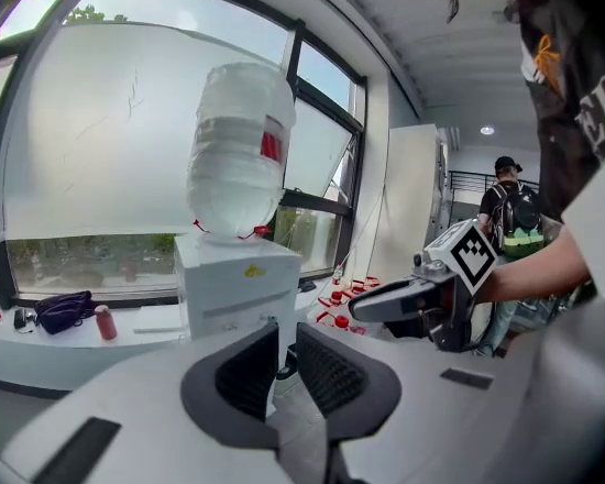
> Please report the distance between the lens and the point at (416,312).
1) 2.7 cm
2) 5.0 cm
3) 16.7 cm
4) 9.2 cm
3)
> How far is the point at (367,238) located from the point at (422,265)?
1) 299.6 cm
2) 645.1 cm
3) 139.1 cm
3)
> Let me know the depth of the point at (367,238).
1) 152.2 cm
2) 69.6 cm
1)
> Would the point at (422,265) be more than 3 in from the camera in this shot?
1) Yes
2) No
1)
